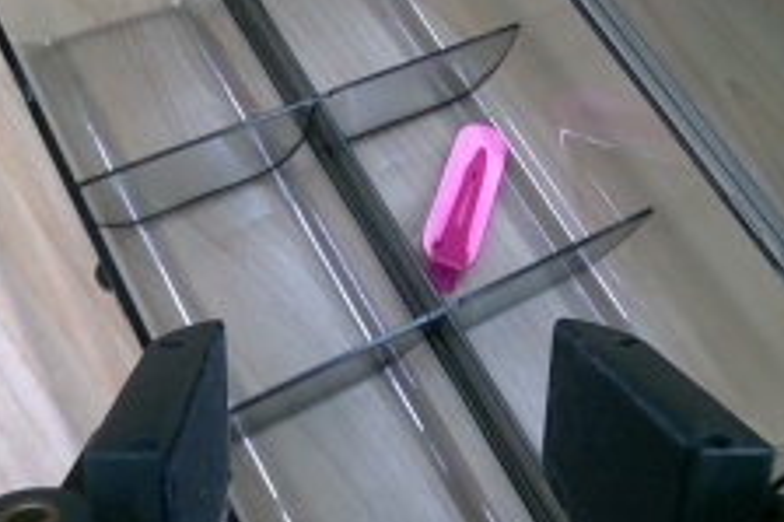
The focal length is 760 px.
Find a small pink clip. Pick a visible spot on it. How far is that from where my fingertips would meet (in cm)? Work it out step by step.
Where the fingertips would meet: pixel (384, 369), depth ≈ 11.2 cm
Small pink clip: pixel (467, 204), depth ≈ 19.6 cm
Ahead = object depth − fingertip depth = 19.6 − 11.2 = 8.4 cm
Right of the fingertips ≈ 2.8 cm
Down from the fingertips ≈ -3.7 cm
Distance = √(ahead² + right² + down²) = √(8.4² + 2.8² + (-3.7)²) = 9.6 cm
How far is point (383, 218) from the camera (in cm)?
19.3
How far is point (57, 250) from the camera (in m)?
0.19
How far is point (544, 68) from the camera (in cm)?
22.0
